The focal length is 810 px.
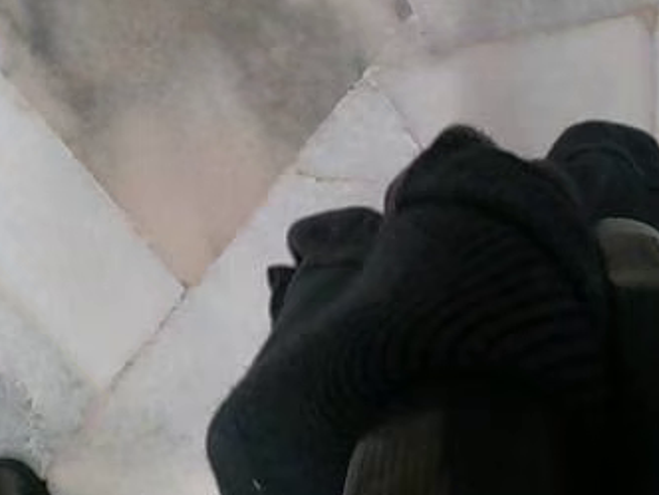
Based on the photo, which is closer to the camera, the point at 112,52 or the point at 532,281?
the point at 532,281

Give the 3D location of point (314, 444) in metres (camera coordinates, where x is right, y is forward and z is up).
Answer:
(-0.001, 0.072, -0.017)

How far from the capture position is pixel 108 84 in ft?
2.194

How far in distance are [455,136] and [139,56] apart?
0.623 metres

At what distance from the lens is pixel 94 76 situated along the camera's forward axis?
0.670 m

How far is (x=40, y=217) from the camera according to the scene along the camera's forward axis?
673 millimetres

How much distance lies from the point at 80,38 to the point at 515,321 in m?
0.670

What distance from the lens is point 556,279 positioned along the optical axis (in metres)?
0.061

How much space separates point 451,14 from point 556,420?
61.8 cm

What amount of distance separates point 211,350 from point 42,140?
0.708 ft

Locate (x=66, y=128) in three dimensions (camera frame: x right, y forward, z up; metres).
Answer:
(-0.207, 0.672, 0.095)

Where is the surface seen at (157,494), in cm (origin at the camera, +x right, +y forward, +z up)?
(-13.5, 65.7, -19.7)

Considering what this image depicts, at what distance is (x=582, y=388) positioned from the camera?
0.198ft

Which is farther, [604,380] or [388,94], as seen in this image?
[388,94]

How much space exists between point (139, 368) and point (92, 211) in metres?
0.131

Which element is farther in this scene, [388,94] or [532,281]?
[388,94]

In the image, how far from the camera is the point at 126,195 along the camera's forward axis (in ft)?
2.185

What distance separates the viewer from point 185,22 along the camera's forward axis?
2.174 ft

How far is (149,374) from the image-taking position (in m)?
0.660

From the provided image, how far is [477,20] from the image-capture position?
63.6cm

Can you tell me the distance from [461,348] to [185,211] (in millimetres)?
614
